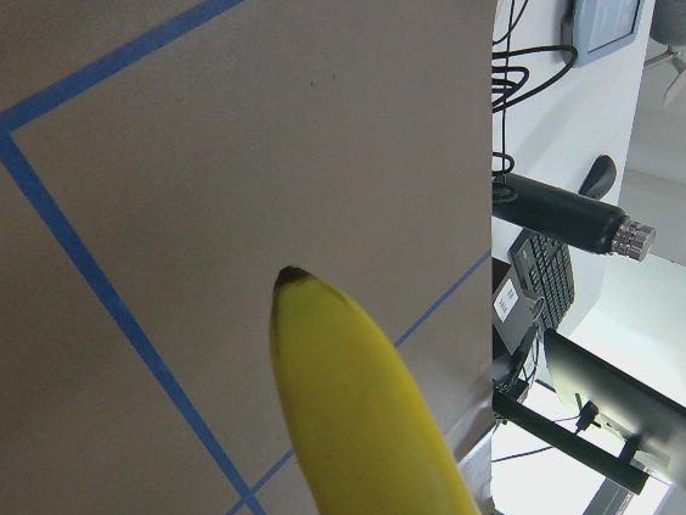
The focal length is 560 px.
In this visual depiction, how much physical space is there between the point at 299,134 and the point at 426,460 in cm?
28.7

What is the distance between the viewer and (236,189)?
37.0cm

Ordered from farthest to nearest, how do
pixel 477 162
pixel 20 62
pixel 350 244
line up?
pixel 477 162
pixel 350 244
pixel 20 62

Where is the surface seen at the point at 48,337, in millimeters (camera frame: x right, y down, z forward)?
(-165, 45, 312)

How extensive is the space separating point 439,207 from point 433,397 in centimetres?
29.4

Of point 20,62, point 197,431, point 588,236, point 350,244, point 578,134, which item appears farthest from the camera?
point 578,134

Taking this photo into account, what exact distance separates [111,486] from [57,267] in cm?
17.9

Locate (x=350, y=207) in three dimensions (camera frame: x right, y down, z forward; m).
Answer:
(0.006, -0.041, 0.464)

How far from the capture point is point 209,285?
1.263 feet

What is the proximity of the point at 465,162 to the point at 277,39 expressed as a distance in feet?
0.906

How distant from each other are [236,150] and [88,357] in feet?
0.511

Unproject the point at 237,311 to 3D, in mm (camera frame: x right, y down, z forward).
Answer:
(-78, 40, 415)

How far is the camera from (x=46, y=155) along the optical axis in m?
0.275

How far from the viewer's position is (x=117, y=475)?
389 mm

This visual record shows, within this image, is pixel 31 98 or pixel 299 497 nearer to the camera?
pixel 31 98

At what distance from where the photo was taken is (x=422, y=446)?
14.8 centimetres

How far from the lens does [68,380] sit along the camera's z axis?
332 millimetres

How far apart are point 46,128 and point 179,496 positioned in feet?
1.014

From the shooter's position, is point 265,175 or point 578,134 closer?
point 265,175

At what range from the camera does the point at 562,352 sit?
885 mm

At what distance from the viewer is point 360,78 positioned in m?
0.415

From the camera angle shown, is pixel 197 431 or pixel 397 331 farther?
pixel 397 331

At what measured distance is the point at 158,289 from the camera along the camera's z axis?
1.164 feet
